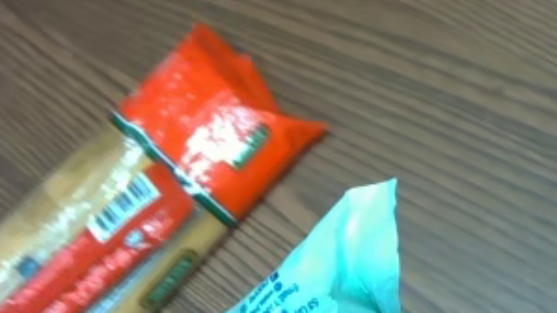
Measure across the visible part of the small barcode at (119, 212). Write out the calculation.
Actual span ≈ 3.2 cm
Endpoints: (94, 236), (150, 183)
Apparent span = sqrt((150 - 94)^2 + (236 - 183)^2) = 77 px
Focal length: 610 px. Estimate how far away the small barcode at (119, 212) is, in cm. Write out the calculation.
Distance = focal length * actual span / apparent span = 610 * 3.2 / 77 = 25.4 cm
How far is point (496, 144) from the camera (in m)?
0.298
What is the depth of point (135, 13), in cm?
34.1
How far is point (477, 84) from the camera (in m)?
0.308
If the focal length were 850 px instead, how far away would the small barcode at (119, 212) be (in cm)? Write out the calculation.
Distance = focal length * actual span / apparent span = 850 * 3.2 / 77 = 35.3 cm
